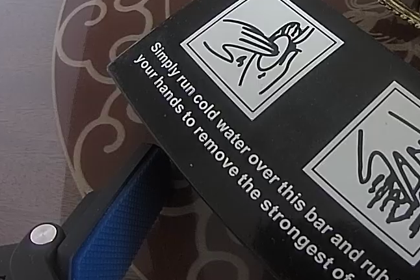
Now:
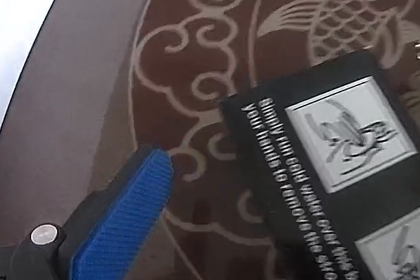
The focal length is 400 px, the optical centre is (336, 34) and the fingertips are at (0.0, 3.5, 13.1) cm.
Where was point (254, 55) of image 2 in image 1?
[170, 9]
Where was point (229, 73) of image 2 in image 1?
[145, 32]
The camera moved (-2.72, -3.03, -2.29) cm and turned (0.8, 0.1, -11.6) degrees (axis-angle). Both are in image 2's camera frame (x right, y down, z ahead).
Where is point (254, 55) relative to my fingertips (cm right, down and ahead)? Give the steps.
In image 1: (170, 9)
Lens distortion: too large to triangulate
Depth: about 17.4 cm
Right of the camera = (x - centre x) * depth / focal length = (254 - 336) * 17.4 / 400 = -3.6 cm
Down from the camera = (y - centre y) * depth / focal length = (55 - 34) * 17.4 / 400 = 0.9 cm
Offset = (right, down, depth) - fingertips = (-3.6, 0.9, 17.4) - (0.0, 3.5, 13.1) = (-3.6, -2.6, 4.3) cm
Between the fingers? no
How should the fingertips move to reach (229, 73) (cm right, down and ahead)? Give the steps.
In image 1: (145, 32)
Lens distortion: too large to triangulate
Depth: about 16.7 cm
Right of the camera: about -4.6 cm
Down from the camera: about 1.7 cm
Offset = (right, down, depth) - fingertips = (-4.6, 1.7, 16.7) - (0.0, 3.5, 13.1) = (-4.6, -1.8, 3.6) cm
Between the fingers? no
